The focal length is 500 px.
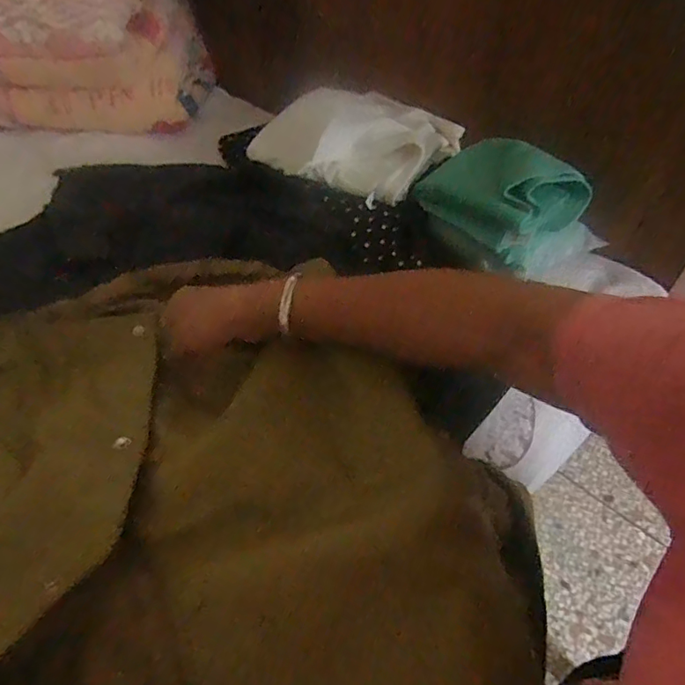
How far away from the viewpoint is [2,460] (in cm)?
36.5

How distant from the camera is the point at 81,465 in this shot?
0.36 metres

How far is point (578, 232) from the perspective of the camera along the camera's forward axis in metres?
0.57

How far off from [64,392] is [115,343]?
61 millimetres

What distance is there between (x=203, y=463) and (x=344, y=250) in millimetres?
317

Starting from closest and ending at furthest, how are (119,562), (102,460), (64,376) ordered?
(119,562), (102,460), (64,376)

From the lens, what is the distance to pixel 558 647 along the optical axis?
2.671ft

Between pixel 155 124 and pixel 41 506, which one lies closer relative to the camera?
pixel 41 506

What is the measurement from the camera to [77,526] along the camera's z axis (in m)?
0.33

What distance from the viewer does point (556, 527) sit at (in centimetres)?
95.8

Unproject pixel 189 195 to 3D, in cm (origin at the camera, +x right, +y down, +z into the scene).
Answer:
(-18.0, -17.4, 58.9)

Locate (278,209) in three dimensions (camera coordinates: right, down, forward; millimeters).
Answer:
(-77, -159, 601)

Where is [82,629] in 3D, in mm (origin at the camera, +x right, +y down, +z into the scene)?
(-156, 172, 300)

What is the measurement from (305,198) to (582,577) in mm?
815

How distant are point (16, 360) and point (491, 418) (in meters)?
0.42

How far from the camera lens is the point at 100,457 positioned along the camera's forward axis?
370 millimetres

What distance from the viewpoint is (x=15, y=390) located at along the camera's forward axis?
410mm

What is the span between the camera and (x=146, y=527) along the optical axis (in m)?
0.34

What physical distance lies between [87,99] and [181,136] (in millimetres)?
153

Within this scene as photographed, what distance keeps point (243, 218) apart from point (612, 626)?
0.88 metres

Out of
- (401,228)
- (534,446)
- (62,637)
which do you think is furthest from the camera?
(401,228)

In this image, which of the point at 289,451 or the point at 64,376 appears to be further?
the point at 64,376

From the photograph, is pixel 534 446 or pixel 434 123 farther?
pixel 434 123
